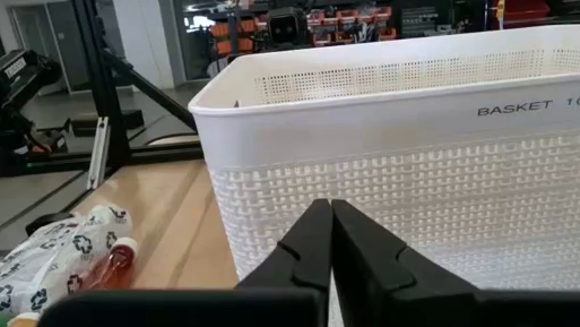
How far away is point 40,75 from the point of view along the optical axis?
0.865m

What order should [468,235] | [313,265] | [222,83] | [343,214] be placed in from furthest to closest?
1. [222,83]
2. [468,235]
3. [343,214]
4. [313,265]

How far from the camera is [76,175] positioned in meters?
0.773

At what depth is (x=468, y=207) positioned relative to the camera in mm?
166

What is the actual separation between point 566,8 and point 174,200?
4.459m

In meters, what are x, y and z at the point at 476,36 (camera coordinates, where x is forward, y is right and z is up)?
(0.399, 0.208, 0.141)

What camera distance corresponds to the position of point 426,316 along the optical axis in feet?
0.150

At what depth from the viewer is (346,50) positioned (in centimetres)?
40.4

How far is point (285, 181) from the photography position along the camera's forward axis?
16.1cm

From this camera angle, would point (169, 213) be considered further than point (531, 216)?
Yes

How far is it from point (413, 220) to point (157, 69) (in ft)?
17.393

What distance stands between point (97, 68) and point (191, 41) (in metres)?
4.608

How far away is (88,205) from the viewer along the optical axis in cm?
60.1

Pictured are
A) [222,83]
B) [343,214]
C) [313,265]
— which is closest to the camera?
[313,265]

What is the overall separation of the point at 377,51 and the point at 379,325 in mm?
385

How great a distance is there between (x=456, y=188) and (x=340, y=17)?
2226 millimetres

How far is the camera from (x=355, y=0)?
2124mm

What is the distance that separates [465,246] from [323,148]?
0.281ft

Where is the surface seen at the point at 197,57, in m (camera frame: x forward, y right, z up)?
(4.985, -1.273, 1.462)

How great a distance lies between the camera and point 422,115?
14.5cm

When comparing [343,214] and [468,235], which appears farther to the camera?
[468,235]

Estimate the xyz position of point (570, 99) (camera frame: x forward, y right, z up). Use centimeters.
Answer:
(14.4, 11.3, 2.6)

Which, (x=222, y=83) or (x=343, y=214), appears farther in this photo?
(x=222, y=83)
